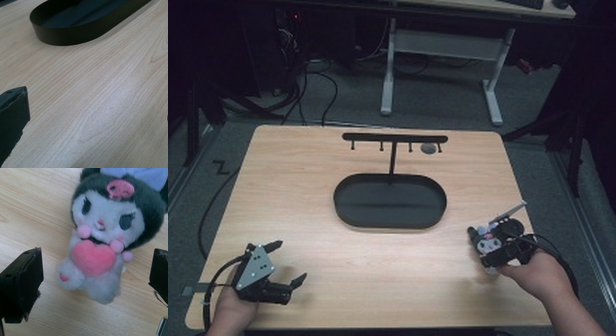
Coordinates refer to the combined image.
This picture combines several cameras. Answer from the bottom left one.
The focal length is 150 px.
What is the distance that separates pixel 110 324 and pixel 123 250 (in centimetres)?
9.7

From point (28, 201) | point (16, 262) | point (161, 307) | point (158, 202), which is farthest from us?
point (161, 307)

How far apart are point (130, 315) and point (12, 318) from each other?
134mm

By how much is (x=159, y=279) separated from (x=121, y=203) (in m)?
0.055

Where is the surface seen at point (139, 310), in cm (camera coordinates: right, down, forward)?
(6.0, 6.4, 16.7)

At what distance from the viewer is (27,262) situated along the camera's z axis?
7.9 centimetres

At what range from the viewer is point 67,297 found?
0.523 feet

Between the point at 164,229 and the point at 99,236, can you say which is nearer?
the point at 99,236

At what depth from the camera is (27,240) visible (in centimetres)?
14.9

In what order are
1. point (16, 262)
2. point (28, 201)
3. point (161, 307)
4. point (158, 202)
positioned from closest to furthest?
point (16, 262), point (158, 202), point (28, 201), point (161, 307)

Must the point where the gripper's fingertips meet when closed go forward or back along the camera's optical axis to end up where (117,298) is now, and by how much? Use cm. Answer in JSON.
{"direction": "forward", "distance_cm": 5.1}

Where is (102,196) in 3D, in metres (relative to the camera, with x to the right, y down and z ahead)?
(0.013, -0.039, 0.107)

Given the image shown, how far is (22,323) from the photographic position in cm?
15.9

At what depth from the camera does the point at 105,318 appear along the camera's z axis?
165 millimetres

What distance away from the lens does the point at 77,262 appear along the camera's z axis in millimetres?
108

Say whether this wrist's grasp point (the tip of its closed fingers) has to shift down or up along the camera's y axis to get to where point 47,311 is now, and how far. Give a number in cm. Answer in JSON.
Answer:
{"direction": "down", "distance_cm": 5.6}

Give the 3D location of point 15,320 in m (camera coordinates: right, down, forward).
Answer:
(-0.032, 0.032, 0.071)

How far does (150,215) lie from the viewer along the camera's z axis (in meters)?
0.103

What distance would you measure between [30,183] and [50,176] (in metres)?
0.020

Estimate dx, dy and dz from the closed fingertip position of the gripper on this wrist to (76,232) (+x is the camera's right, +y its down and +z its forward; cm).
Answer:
(-1.5, -2.2, 0.5)

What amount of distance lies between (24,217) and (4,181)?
0.123ft

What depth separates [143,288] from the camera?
164 mm

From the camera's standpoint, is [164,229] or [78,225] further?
[164,229]

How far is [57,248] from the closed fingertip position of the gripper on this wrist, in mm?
54

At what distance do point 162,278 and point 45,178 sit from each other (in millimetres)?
132

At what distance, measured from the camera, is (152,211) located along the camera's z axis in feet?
0.336
